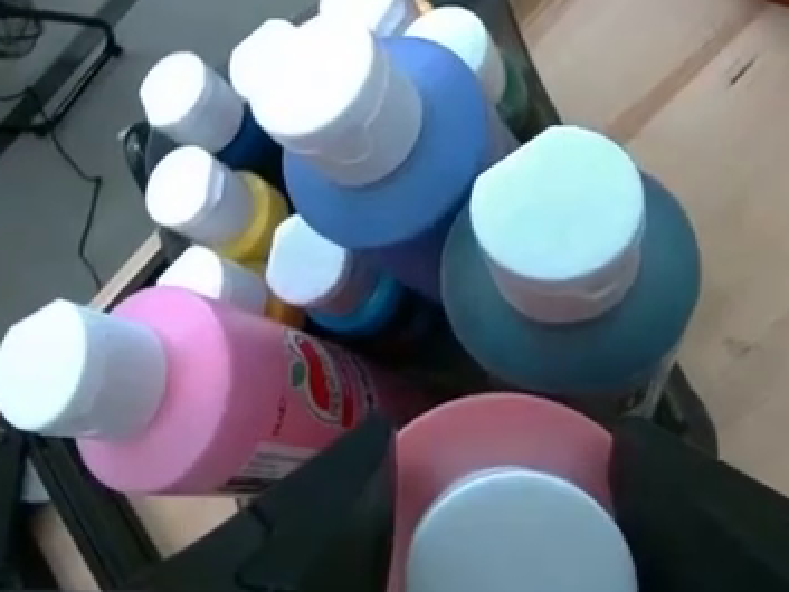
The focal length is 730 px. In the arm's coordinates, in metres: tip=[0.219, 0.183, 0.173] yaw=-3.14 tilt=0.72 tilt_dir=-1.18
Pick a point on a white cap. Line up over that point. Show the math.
White cap: pixel (557, 197)
Where the gripper would land: (507, 463)
Error right in the image ~ 0.010 m
Error up in the image ~ 0.042 m
Image right, in the arm's axes = (cos(yaw), sin(yaw)) = (cos(-3.14), sin(-3.14)) = (-1.000, -0.002)
Image up, in the arm's axes = (-sin(yaw), cos(yaw)) = (0.002, -1.000)
Move = error right * image right + error up * image up = 0.010 * (-1.000, -0.002) + 0.042 * (0.002, -1.000) = (-0.010, -0.042) m
Goal = tip + move = (0.219, 0.183) + (-0.010, -0.042) = (0.209, 0.141) m
Distance to move = sqrt((-0.010)**2 + (-0.042)**2) = 0.043 m
Lined up before moving (within 0.02 m)? 0.043 >= 0.02, so no
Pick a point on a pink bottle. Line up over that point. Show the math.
Pink bottle: pixel (200, 396)
Where the gripper would land: (507, 463)
Error right in the image ~ -0.076 m
Error up in the image ~ 0.021 m
Image right, in the arm's axes = (cos(yaw), sin(yaw)) = (cos(-3.14), sin(-3.14)) = (-1.000, -0.002)
Image up, in the arm's axes = (-sin(yaw), cos(yaw)) = (0.002, -1.000)
Move = error right * image right + error up * image up = -0.076 * (-1.000, -0.002) + 0.021 * (0.002, -1.000) = (0.076, -0.021) m
Goal = tip + move = (0.219, 0.183) + (0.076, -0.021) = (0.295, 0.162) m
Distance to move = sqrt(0.076**2 + (-0.021)**2) = 0.079 m
Lined up before moving (within 0.02 m)? 0.079 >= 0.02, so no
